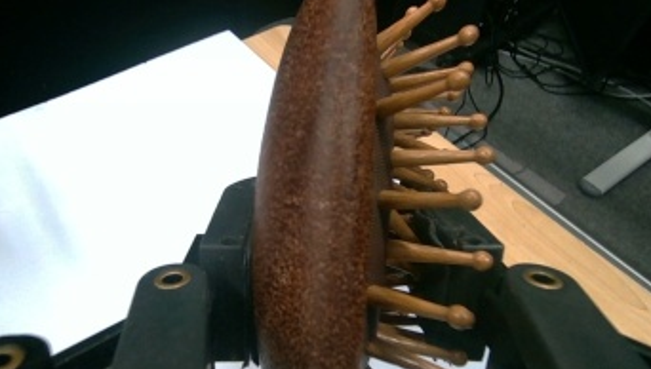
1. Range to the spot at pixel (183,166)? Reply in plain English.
The estimated depth of the spot at pixel (183,166) from the camera is 40.9cm.
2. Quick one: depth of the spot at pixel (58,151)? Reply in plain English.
The spot at pixel (58,151) sits 41.0cm from the camera.
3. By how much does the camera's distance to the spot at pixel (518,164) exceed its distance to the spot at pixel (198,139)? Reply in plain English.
The extra depth of the spot at pixel (518,164) over the spot at pixel (198,139) is 94.4cm.
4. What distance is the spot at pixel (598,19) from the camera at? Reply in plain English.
Measured from the camera, the spot at pixel (598,19) is 146.2cm away.
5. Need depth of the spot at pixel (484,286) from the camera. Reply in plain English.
The scene depth at the spot at pixel (484,286) is 8.1cm.
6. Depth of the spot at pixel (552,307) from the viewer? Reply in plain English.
The z-distance from the camera to the spot at pixel (552,307) is 6.5cm.
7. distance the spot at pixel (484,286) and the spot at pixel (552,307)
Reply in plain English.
The spot at pixel (484,286) and the spot at pixel (552,307) sit about 1.7cm from each other.
